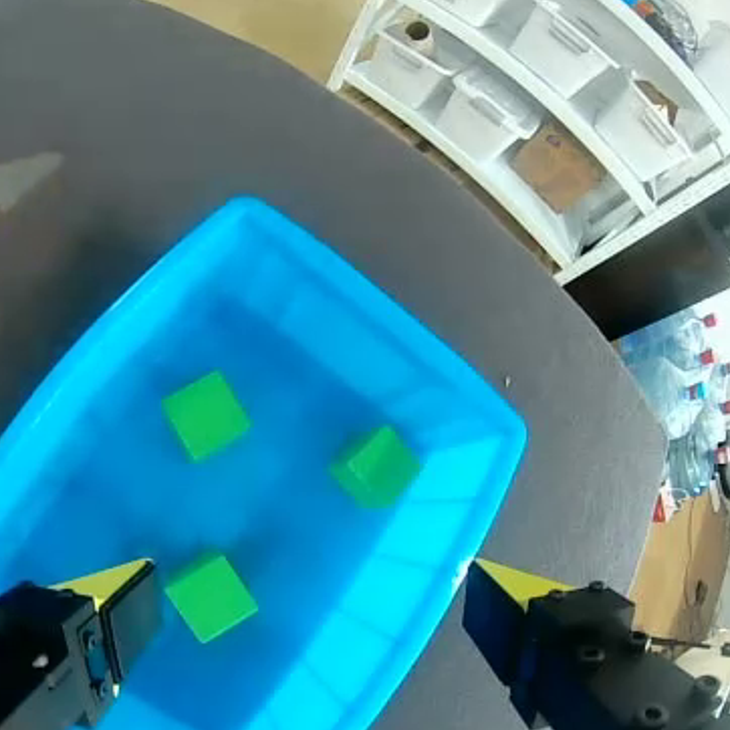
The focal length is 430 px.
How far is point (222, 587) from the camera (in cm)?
16.0
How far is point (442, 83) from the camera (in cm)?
105.7
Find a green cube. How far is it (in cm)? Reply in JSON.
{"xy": [204, 412], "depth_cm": 17.3}
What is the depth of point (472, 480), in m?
0.181
